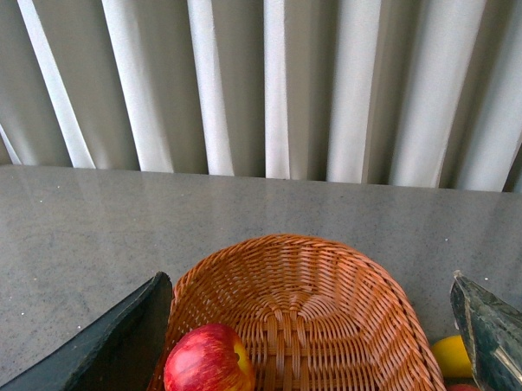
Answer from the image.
the red apple at (x=207, y=370) vert. offset from the gripper axis, wrist cam (inches): down: 6
sideways alignment to the red apple at (x=207, y=370) (inches): left: 2
the red apple at (x=207, y=370) approach depth from the fingertips (inches): 3
